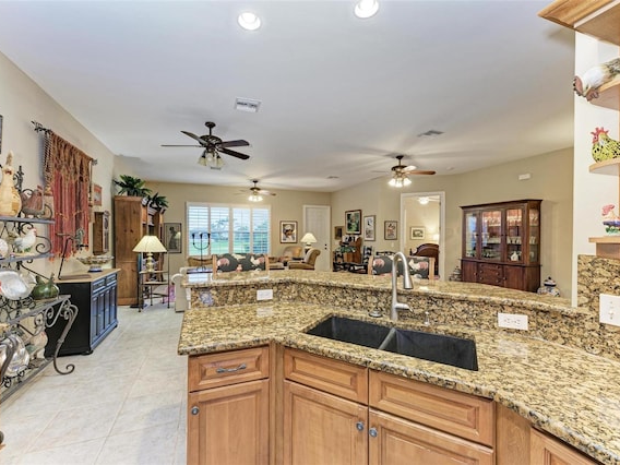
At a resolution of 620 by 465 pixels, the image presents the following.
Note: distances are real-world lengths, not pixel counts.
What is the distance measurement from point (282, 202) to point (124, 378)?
7.24 m

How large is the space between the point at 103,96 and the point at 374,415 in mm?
3696

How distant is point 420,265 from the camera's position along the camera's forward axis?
3.19 metres

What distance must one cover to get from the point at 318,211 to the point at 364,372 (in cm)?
889

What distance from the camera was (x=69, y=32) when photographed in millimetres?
2042

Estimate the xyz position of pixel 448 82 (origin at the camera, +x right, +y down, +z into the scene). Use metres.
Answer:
(1.27, -1.39, 2.84)

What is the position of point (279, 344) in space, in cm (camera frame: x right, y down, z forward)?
(-15, 56, 150)

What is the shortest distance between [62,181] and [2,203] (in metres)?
1.47

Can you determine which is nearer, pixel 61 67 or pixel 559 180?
pixel 61 67

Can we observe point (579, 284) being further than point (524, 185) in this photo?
No

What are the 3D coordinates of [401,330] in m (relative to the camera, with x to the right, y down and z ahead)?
(0.51, 0.55, 1.72)

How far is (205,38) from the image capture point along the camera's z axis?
7.05ft

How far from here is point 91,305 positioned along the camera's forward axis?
3214 mm

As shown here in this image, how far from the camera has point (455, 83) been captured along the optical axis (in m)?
2.86

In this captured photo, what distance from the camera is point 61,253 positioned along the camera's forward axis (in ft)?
10.5

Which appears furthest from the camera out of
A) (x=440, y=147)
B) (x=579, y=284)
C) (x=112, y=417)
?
(x=440, y=147)

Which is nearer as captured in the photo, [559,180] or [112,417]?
[112,417]

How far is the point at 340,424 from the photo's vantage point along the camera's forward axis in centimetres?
132

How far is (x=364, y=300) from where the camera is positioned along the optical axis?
199 centimetres

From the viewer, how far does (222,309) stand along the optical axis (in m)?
1.98

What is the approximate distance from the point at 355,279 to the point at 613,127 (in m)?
1.51

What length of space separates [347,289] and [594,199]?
1.30 metres

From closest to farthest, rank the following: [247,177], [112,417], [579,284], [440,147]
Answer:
[579,284], [112,417], [440,147], [247,177]
